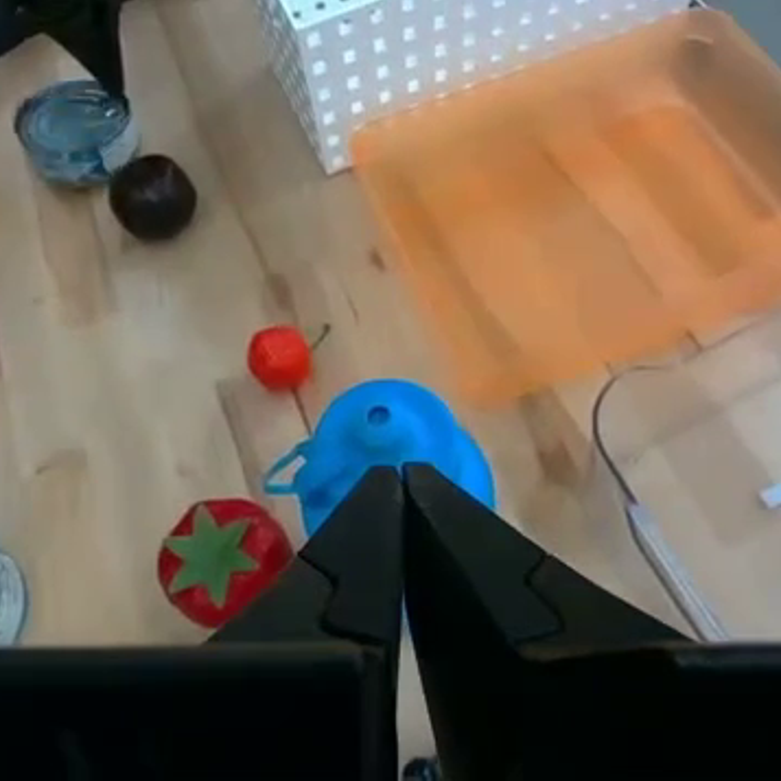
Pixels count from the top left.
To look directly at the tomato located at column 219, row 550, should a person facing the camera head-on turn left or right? right
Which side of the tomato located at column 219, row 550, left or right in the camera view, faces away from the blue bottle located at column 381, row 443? left
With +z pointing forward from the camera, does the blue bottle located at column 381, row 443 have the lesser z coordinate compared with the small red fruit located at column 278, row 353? yes
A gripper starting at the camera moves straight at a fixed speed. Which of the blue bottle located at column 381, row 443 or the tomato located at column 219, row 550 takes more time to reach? the tomato
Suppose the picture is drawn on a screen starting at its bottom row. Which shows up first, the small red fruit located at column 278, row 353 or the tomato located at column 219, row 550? the tomato
